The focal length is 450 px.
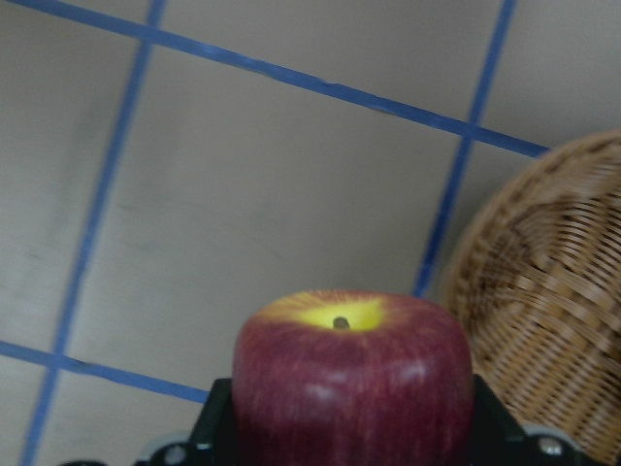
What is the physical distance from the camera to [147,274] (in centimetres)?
31.7

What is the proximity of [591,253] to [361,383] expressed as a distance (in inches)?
10.86

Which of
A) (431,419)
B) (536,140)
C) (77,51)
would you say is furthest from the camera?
(536,140)

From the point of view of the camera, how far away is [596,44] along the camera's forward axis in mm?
327

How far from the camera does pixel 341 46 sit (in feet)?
1.034

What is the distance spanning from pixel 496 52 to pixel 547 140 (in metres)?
0.073

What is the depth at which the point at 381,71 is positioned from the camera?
1.043 feet

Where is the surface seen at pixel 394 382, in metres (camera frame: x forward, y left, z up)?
(0.127, -0.023, -0.042)

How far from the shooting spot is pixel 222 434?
126 mm

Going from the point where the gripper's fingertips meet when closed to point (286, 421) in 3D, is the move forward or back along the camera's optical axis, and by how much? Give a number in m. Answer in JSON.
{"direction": "back", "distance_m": 0.032}

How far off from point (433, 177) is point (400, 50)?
9.2 cm

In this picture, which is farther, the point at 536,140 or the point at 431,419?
the point at 536,140

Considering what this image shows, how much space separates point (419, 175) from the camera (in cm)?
32.4

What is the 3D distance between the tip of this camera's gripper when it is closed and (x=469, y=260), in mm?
133

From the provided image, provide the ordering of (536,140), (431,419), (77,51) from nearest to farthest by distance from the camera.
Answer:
(431,419), (77,51), (536,140)

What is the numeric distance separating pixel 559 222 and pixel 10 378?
40.5 centimetres

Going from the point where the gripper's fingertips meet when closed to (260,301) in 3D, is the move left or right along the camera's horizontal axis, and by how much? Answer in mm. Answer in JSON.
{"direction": "left", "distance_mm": 49}

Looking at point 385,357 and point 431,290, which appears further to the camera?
point 431,290

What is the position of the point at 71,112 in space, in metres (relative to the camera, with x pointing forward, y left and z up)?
(0.307, 0.164, 0.082)

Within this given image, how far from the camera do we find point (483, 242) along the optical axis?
259 mm

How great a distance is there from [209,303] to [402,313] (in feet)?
0.646

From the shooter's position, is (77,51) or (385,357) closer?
(385,357)

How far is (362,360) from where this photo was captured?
13.0cm

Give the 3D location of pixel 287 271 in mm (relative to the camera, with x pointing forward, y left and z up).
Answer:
(323, 18, -27)

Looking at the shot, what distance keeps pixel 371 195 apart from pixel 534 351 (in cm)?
16.4

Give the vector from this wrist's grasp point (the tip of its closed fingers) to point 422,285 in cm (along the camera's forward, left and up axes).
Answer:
(16.9, -6.8, 1.9)

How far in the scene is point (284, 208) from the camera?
32.0cm
